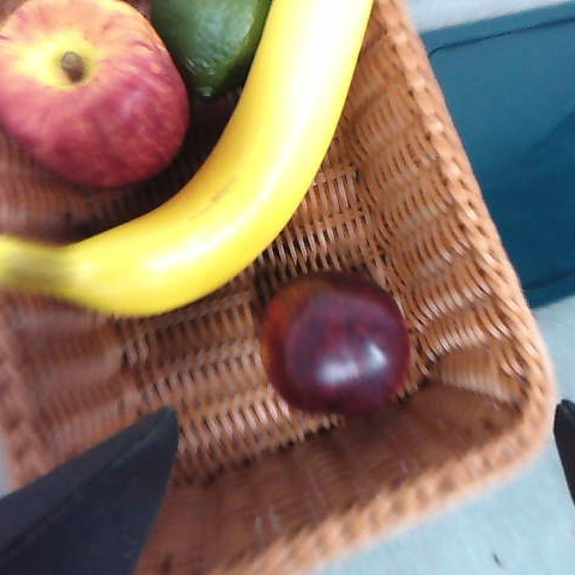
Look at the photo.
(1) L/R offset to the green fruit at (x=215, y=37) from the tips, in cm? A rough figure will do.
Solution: 7 centimeters left.
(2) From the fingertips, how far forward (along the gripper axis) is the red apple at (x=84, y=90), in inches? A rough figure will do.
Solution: 4 inches in the pointing direction.
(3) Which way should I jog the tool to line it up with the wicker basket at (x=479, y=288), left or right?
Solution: Right, no doubt.
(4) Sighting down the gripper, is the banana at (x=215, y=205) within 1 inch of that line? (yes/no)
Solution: No
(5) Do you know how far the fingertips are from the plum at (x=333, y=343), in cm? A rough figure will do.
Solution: Approximately 8 centimeters.
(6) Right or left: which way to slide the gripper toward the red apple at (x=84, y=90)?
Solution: The answer is left.
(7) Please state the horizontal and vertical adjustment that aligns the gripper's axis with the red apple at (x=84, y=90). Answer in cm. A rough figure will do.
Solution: It's 10 centimeters left and 7 centimeters up in the gripper's frame.
